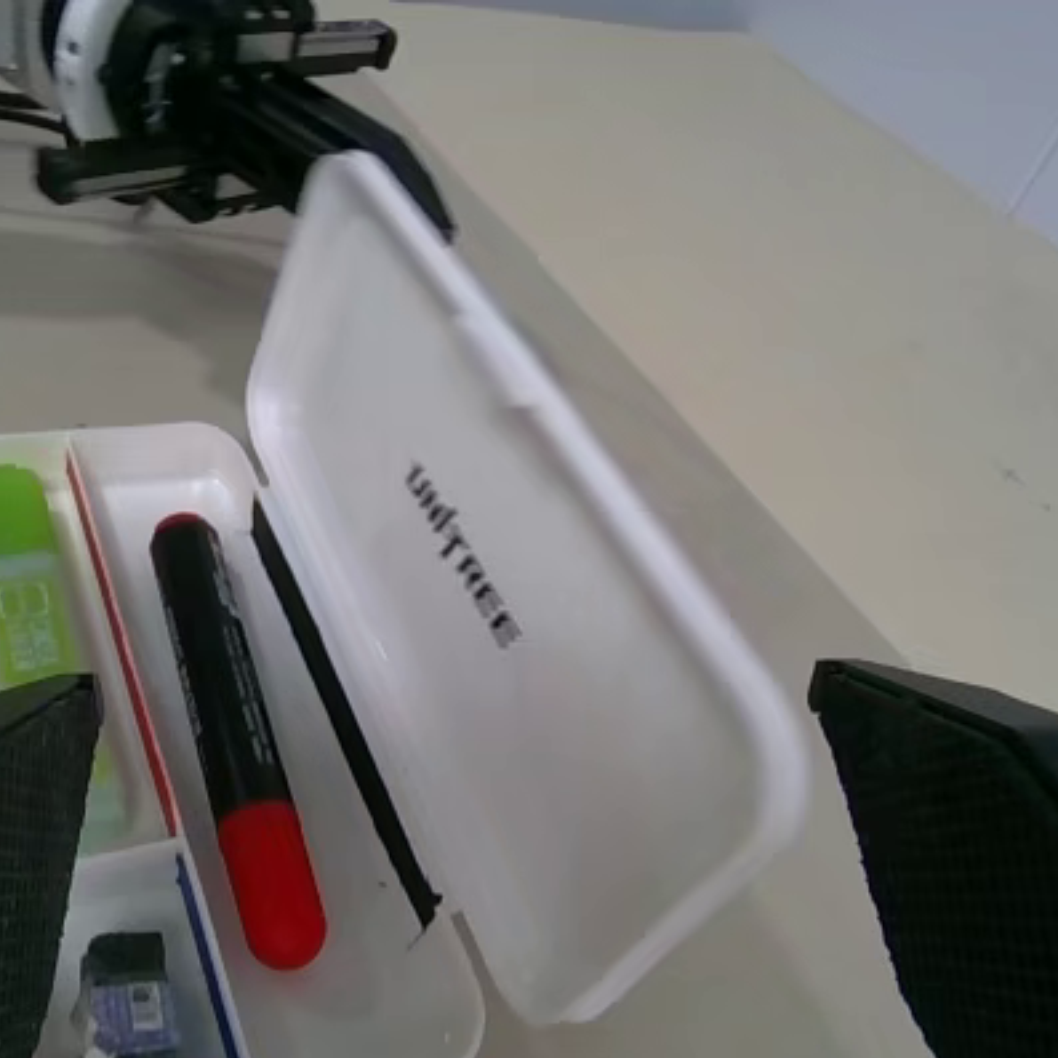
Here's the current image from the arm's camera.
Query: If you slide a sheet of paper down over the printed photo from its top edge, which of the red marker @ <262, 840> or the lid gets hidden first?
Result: the lid
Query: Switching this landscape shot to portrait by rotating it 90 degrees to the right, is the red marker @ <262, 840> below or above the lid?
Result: above
